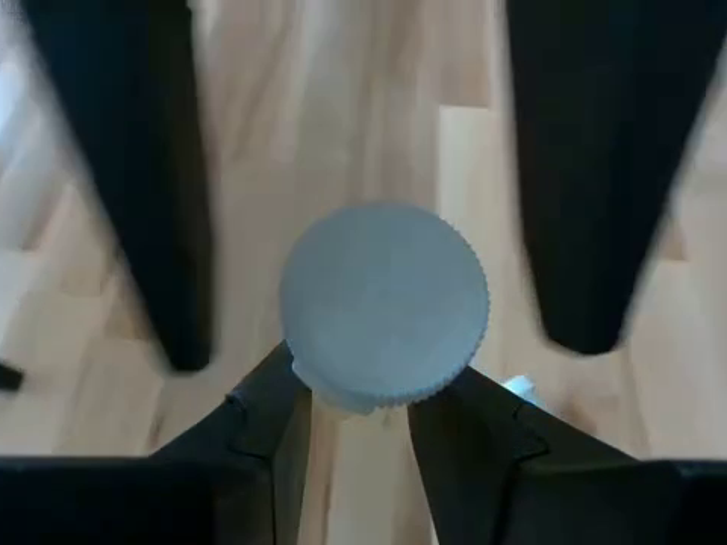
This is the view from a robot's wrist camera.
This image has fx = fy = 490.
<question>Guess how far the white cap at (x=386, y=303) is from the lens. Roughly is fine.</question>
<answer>7 centimetres</answer>
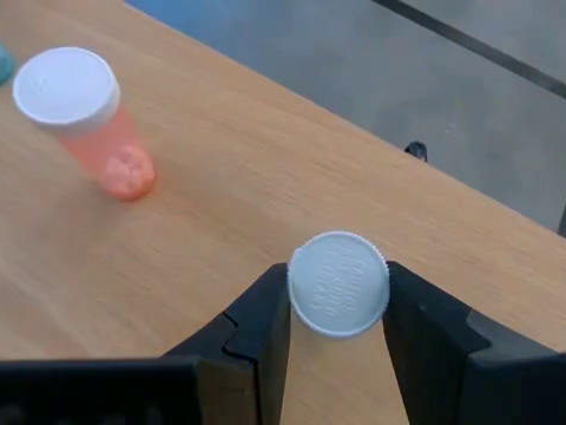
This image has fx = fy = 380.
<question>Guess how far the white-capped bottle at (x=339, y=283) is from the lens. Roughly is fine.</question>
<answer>9 centimetres</answer>
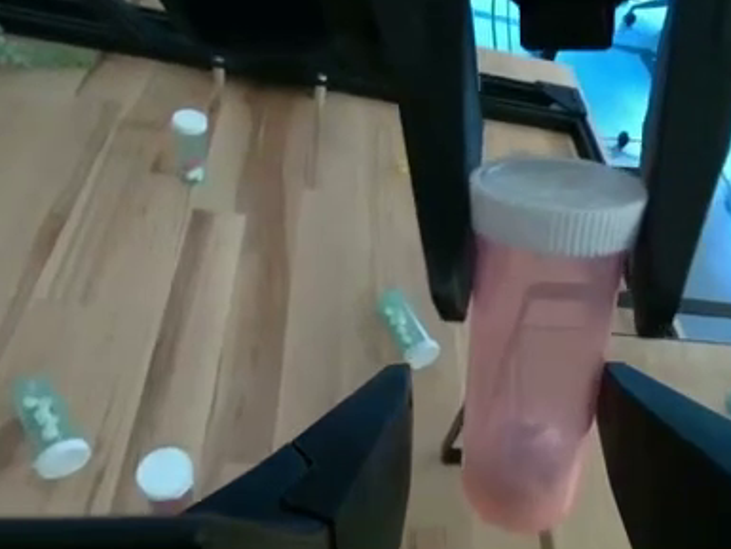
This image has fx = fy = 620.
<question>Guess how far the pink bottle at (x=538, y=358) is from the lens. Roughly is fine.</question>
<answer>10 centimetres</answer>
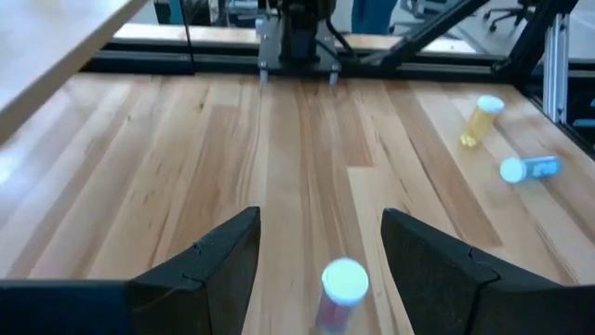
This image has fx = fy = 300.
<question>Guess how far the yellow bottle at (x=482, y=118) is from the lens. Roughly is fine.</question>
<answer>34 centimetres</answer>
